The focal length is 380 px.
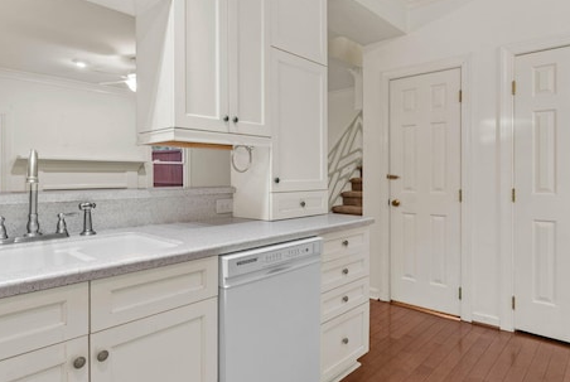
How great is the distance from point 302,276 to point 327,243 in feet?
0.98

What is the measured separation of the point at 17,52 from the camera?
1.60 meters

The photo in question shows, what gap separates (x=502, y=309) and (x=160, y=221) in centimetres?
260

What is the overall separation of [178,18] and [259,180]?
971 millimetres

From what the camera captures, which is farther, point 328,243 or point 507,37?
point 507,37

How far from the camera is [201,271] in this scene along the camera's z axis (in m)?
1.41

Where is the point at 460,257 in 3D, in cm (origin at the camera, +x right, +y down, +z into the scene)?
(142, 54, 314)

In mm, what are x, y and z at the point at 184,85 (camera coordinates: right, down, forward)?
(-468, -491, 1708)

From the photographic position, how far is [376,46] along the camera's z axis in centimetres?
353

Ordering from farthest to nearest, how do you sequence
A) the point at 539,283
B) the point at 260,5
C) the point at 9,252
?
the point at 539,283 > the point at 260,5 > the point at 9,252

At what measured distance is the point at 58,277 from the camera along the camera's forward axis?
3.33 feet

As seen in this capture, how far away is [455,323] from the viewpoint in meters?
3.11

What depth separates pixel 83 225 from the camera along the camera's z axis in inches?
67.8

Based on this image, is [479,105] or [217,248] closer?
[217,248]

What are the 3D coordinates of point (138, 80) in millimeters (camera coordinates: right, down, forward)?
(-738, -556, 1833)

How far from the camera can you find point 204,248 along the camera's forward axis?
4.57 feet

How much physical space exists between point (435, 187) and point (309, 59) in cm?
163

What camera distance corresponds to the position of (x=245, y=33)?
1974mm

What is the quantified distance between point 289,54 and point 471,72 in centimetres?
165

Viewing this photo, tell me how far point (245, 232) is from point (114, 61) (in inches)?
45.4

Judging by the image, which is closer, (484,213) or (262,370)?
(262,370)

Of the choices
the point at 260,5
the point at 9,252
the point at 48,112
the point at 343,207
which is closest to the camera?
the point at 9,252

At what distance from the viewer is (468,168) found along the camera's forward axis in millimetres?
3060
